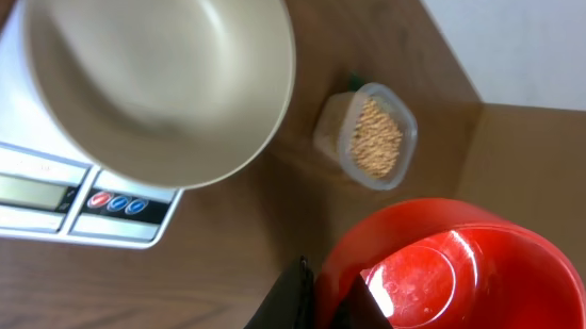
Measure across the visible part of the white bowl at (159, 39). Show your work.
Physical span ≈ 15.9 cm
Edge pixels: (32, 76), (293, 76)
Apparent span = 293 - 32 = 261 px
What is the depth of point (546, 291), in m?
0.10
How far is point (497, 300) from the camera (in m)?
0.11
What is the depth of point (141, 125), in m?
0.26
